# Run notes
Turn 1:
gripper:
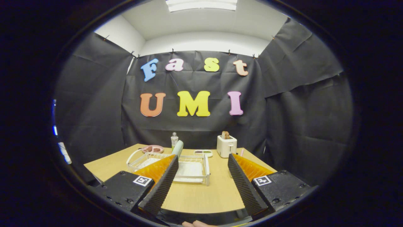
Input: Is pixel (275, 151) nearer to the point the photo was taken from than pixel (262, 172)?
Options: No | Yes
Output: No
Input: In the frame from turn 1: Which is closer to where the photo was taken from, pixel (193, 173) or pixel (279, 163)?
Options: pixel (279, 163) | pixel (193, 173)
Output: pixel (193, 173)
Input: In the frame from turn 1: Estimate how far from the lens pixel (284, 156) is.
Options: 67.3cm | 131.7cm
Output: 67.3cm
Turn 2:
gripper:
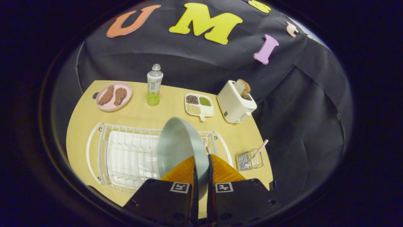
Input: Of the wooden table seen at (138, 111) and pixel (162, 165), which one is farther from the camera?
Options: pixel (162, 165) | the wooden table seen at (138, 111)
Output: the wooden table seen at (138, 111)
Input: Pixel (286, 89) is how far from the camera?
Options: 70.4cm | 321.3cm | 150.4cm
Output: 70.4cm
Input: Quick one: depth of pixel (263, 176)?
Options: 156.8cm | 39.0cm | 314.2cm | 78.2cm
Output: 39.0cm
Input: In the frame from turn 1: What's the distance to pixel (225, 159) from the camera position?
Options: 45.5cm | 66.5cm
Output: 66.5cm
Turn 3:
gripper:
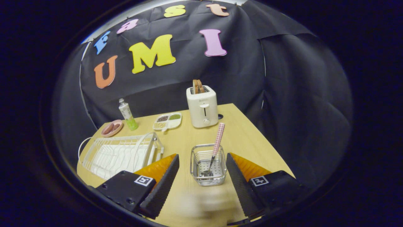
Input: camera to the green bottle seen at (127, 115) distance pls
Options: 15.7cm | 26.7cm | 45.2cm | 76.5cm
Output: 45.2cm
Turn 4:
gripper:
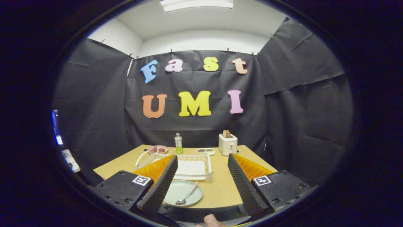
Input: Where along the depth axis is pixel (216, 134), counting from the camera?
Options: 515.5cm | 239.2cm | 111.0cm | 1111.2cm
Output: 111.0cm
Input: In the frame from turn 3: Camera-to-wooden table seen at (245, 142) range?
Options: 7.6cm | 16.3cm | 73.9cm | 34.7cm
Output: 34.7cm
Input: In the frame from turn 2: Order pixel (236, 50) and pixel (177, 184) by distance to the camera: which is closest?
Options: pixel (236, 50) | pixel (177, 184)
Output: pixel (177, 184)
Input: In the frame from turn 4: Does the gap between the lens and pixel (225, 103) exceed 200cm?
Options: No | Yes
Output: No
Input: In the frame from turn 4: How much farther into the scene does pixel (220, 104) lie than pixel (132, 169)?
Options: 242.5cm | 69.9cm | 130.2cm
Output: 69.9cm
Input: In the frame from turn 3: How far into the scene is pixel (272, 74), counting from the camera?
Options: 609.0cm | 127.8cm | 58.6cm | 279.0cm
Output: 58.6cm
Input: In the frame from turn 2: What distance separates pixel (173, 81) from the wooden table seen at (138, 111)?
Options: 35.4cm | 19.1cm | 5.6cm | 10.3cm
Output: 35.4cm
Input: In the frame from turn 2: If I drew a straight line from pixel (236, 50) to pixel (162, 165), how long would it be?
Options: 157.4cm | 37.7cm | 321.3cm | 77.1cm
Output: 77.1cm
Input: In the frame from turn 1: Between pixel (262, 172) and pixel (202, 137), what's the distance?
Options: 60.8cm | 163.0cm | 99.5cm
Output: 99.5cm
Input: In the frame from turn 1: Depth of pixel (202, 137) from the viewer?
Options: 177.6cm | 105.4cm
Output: 105.4cm
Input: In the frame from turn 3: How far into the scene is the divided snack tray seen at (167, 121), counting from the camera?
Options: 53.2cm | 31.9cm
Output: 53.2cm
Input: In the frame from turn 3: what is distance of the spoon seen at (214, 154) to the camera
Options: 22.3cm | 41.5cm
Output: 22.3cm
